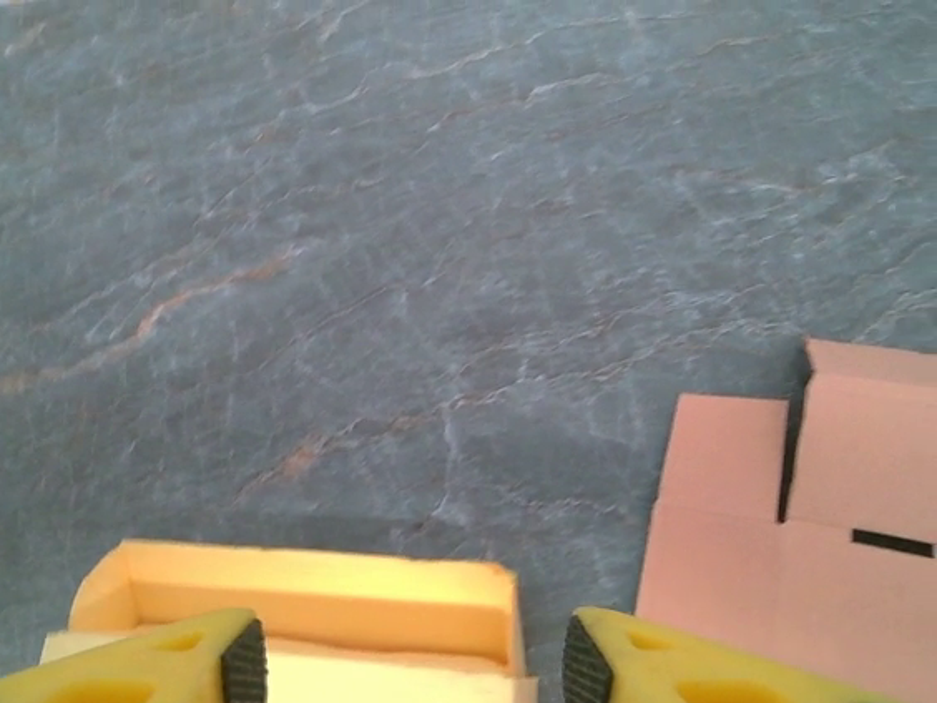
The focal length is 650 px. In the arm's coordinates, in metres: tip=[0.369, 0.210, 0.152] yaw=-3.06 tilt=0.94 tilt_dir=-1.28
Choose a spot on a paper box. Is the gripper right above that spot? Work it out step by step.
Paper box: pixel (402, 690)
Where the gripper would land: (504, 670)
Offset right in the image: about -0.027 m
Offset up in the image: about -0.005 m
Image right, in the arm's axes = (cos(yaw), sin(yaw)) = (cos(-3.06), sin(-3.06)) = (-0.997, -0.082)
Image up, in the arm's axes = (-sin(yaw), cos(yaw)) = (0.082, -0.997)
Move = offset right * image right + offset up * image up = -0.027 * (-0.997, -0.082) + (-0.005) * (0.082, -0.997) = (0.027, 0.007) m
Goal = tip + move = (0.369, 0.210) + (0.027, 0.007) = (0.396, 0.217) m
Length of the move = sqrt(0.027^2 + 0.007^2) = 0.028 m
Lined up (within 0.02 m)? 0.028 >= 0.02, so no
